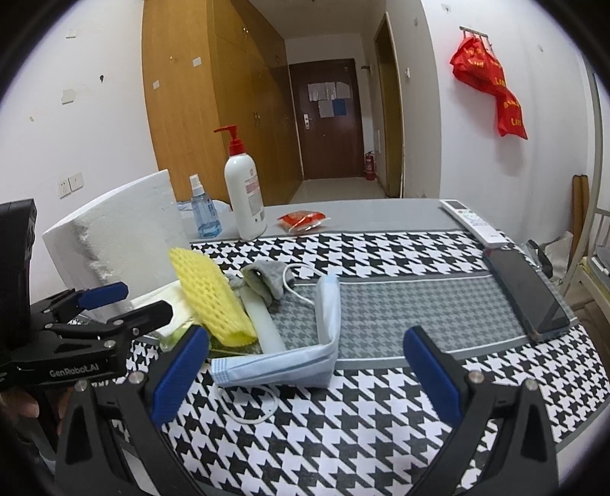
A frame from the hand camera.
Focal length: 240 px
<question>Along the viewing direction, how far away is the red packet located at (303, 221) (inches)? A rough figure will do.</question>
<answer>~15 in</answer>
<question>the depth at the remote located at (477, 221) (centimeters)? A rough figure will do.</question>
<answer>~32 cm</answer>
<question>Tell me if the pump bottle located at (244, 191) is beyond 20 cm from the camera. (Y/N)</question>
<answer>Y</answer>
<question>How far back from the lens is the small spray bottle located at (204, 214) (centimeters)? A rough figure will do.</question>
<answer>~42 cm</answer>
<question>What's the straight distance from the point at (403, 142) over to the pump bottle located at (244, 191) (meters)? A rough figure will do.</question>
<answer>~1.86 m</answer>
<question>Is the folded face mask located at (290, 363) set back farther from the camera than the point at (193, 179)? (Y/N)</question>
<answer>N</answer>
